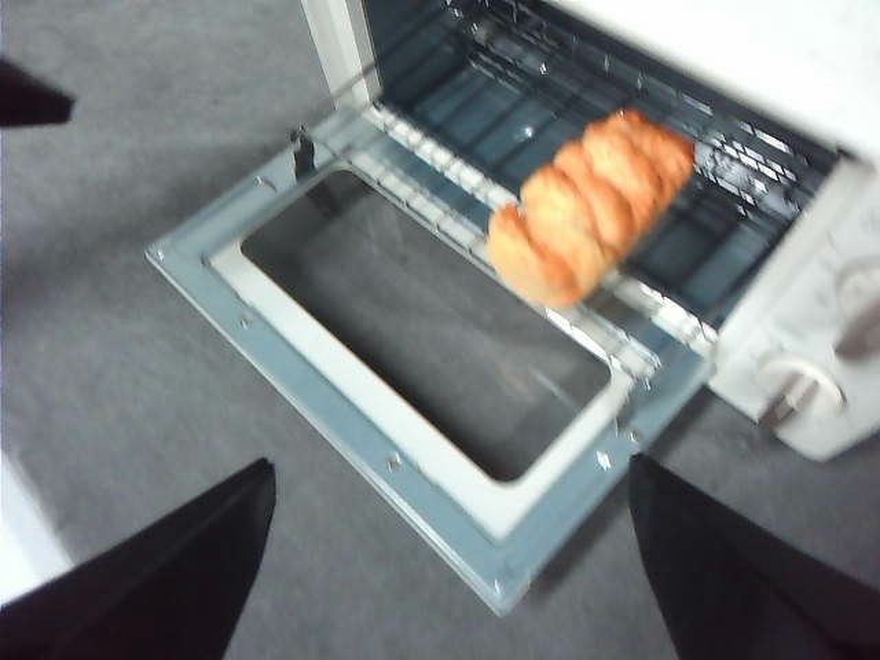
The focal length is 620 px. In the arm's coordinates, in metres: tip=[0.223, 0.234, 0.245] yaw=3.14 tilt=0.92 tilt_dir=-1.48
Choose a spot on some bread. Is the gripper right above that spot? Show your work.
Bread: pixel (591, 206)
Spot straight below the gripper: (496, 605)
Gap right in the image ≈ 0.052 m
Gap up in the image ≈ 0.154 m
Image right, in the arm's axes = (cos(yaw), sin(yaw)) = (cos(3.14), sin(3.14)) = (-1.000, 0.002)
Image up, in the arm's axes = (-sin(yaw), cos(yaw)) = (-0.002, -1.000)
Move = gap right · image right + gap up · image up = 0.052 · (-1.000, 0.002) + 0.154 · (-0.002, -1.000) = (-0.052, -0.154) m
Target = tip + move = (0.223, 0.234) + (-0.052, -0.154) = (0.171, 0.080) m
Distance to move = √((-0.052)² + (-0.154)²) = 0.163 m
Lined up (within 0.02 m)? 0.163 ≥ 0.02, so no
